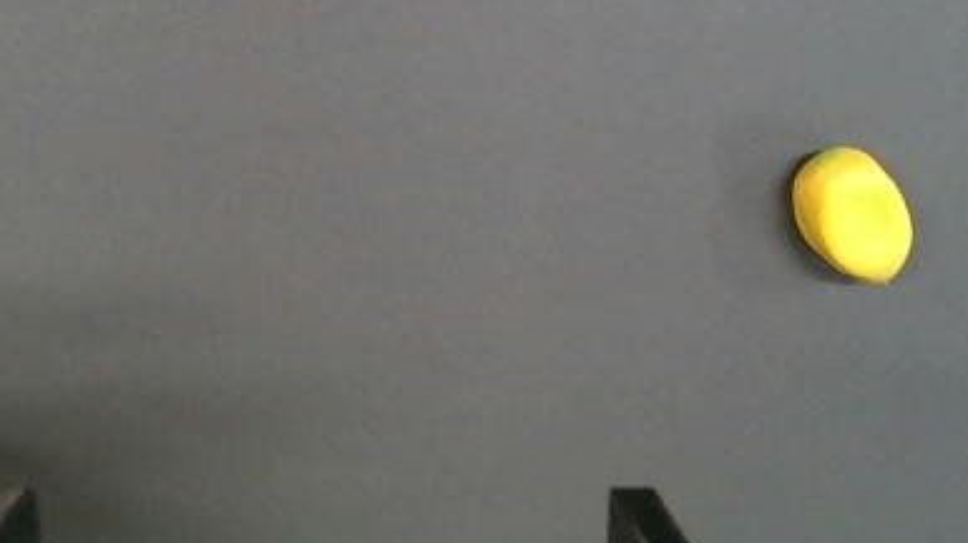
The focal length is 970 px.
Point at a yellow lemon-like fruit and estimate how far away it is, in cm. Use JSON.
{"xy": [851, 209], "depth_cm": 54.4}
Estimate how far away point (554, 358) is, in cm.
60.1
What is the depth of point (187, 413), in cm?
60.1
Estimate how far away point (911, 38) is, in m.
0.569
